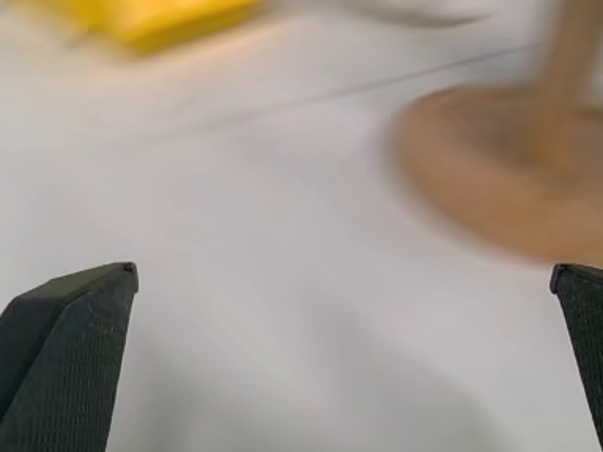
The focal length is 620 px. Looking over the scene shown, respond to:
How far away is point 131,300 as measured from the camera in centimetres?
9.9

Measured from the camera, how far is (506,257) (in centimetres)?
22.8

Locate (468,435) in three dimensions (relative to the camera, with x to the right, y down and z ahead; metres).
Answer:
(0.041, 0.052, 0.153)

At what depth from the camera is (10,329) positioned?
0.070 metres

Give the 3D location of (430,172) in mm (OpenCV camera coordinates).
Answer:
(54, -22, 261)

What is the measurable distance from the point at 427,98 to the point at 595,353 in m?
0.224

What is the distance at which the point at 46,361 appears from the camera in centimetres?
6.7

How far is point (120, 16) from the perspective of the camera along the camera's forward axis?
1.092 feet

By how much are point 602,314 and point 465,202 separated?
0.509ft

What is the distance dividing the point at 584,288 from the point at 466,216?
144 millimetres

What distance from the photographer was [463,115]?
284 mm

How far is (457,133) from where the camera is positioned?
27.5 cm

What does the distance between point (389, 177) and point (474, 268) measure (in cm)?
6.2

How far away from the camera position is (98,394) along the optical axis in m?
0.082

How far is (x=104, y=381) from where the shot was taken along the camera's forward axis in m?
0.085

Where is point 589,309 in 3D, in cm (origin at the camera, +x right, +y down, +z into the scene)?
(4.4, 1.3, 9.4)

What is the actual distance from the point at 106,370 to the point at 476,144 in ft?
0.710
